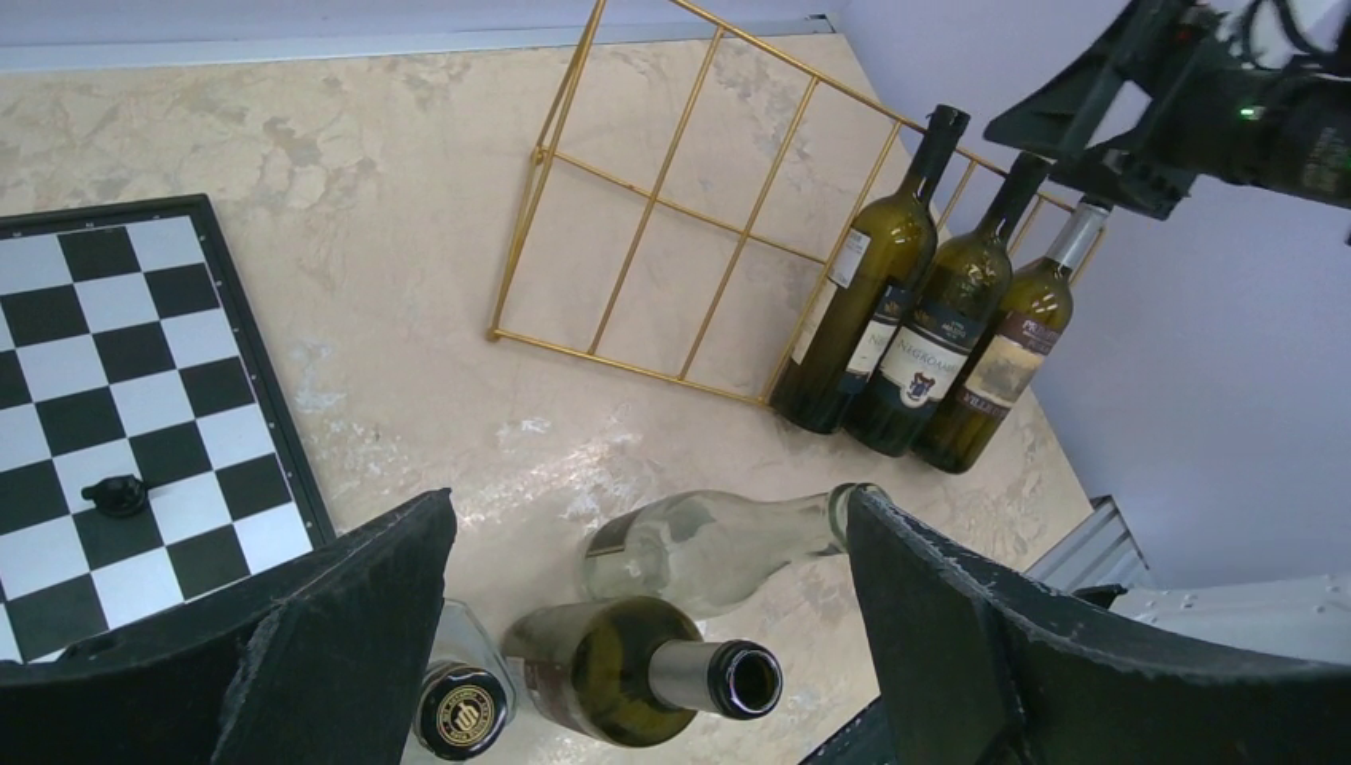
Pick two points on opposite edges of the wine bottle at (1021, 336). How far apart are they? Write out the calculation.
Actual size ≈ 5.9 cm
Edges: (993, 319), (1048, 352)
Size in pixels = √((1048 − 993)² + (352 − 319)²) = 64 px
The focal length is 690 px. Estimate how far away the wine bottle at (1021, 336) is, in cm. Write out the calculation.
Depth = focal length × actual size / size in pixels = 690 × 5.9 / 64 = 63.6 cm
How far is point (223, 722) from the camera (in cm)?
6.7
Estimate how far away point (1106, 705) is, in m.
0.064
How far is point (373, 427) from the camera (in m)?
0.499
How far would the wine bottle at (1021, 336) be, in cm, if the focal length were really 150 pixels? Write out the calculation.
Depth = focal length × actual size / size in pixels = 150 × 5.9 / 64 = 13.8 cm
